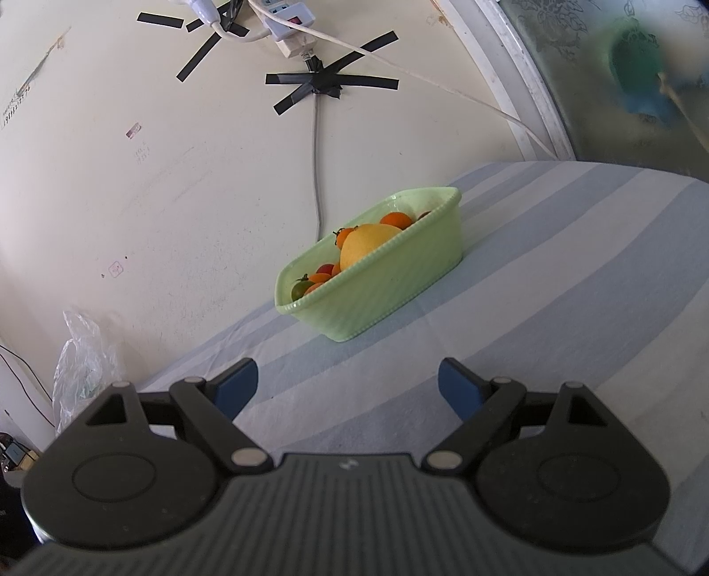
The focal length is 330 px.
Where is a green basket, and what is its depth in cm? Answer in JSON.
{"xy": [392, 274], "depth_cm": 23.3}
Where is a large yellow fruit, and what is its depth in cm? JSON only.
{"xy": [365, 239], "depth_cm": 25.0}
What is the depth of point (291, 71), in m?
0.42
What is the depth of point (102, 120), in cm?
41.0
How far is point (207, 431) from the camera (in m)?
0.06
